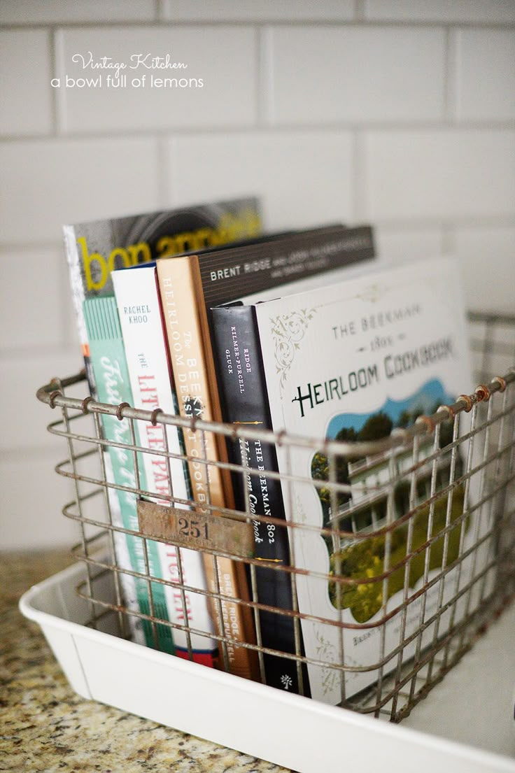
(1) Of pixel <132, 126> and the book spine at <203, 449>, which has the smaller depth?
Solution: book spine at <203, 449>
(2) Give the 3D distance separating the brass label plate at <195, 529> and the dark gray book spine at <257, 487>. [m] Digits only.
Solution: 0.046
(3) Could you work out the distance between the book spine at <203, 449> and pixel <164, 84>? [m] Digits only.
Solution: 0.390
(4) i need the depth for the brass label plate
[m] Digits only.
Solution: 0.656
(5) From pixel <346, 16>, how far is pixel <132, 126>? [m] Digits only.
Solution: 0.201
